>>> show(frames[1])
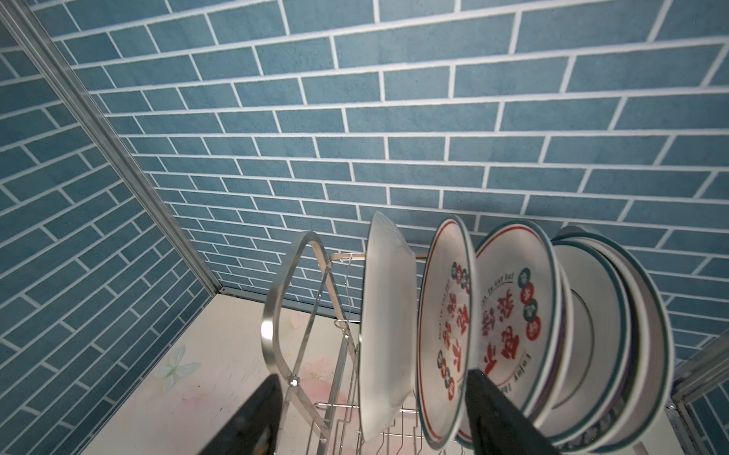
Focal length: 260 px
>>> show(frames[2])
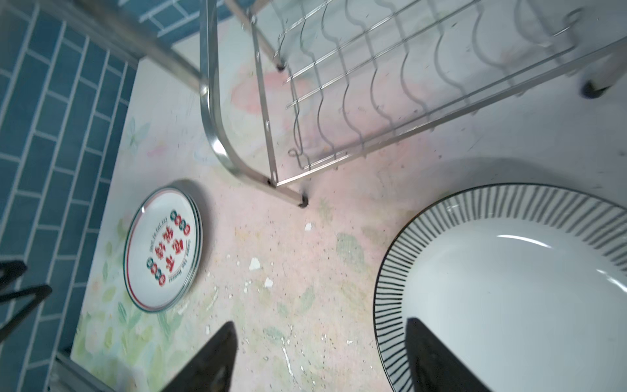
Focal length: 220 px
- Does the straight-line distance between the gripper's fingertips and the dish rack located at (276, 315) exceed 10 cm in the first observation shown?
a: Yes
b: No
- a
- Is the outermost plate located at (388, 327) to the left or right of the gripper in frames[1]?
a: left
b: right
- b
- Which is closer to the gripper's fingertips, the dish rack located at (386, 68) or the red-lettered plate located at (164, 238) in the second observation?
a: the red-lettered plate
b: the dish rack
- b
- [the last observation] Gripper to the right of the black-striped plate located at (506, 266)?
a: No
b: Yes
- a
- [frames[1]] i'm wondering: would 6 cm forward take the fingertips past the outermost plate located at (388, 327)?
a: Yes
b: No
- b
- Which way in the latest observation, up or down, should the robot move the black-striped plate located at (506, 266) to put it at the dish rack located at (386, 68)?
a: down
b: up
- b
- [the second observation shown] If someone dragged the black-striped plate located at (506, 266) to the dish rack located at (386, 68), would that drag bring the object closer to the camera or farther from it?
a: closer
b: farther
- b
